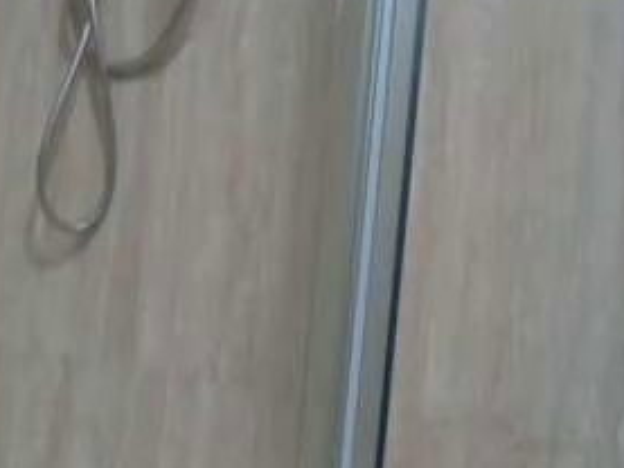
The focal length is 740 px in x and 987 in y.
the point at 496,118 distance from lens (mm): 1159
the point at 239,212 distance from viewpoint (mm): 1114
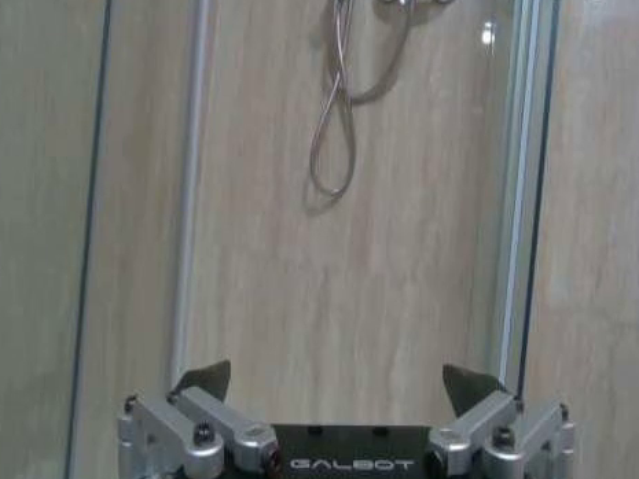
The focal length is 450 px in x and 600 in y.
the point at 353,92 distance from lens (mm): 1182
the point at 619,372 distance from viewpoint (mm): 1015
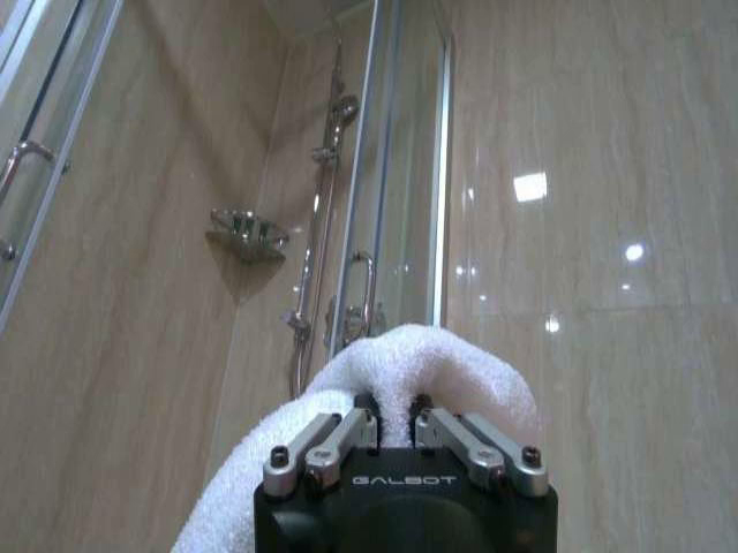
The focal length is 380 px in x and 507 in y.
the point at 127,256 distance from lens (mm): 1143
the point at 248,267 distance from viewpoint (mm): 1537
